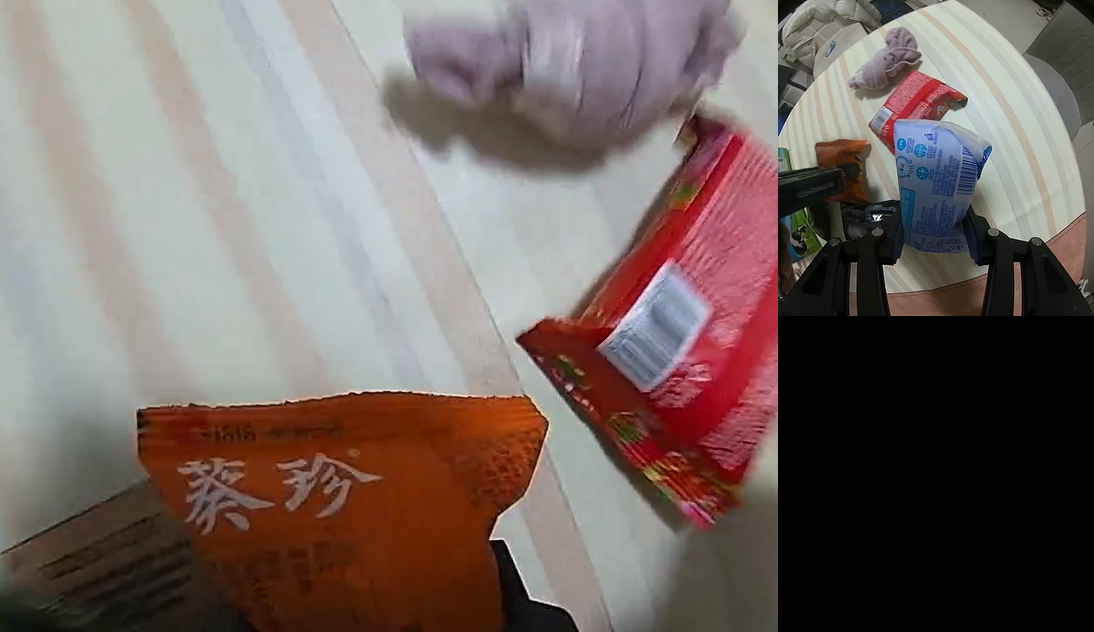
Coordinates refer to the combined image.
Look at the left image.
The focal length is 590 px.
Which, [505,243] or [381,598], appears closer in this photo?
[381,598]

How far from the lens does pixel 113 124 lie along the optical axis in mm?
129

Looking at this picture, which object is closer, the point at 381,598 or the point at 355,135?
the point at 381,598

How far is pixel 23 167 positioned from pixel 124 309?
0.05 metres

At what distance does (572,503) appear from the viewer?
137 millimetres

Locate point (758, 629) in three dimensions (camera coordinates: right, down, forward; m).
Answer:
(0.121, 0.096, 0.143)

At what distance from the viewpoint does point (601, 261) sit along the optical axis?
138mm

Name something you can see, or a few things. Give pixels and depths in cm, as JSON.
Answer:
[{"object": "orange snack packet", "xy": [356, 548], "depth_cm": 7.4}, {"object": "crumpled lilac cloth", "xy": [606, 30], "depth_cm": 12.0}, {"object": "striped table", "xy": [89, 183], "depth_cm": 12.8}, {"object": "red snack bag", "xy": [692, 336], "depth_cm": 12.4}, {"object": "brown box", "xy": [108, 567], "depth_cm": 12.8}]

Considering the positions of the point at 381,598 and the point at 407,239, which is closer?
the point at 381,598

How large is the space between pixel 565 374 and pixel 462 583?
0.235 ft

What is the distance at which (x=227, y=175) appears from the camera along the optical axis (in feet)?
0.43

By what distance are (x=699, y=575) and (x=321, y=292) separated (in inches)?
5.14

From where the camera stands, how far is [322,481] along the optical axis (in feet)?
0.24

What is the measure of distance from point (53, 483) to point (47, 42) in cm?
11.6

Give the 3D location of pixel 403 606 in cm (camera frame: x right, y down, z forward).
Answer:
(0.2, 4.1, 7.7)

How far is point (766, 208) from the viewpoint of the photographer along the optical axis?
0.13m

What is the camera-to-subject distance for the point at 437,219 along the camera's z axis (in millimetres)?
135

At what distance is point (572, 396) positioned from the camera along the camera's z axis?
139mm
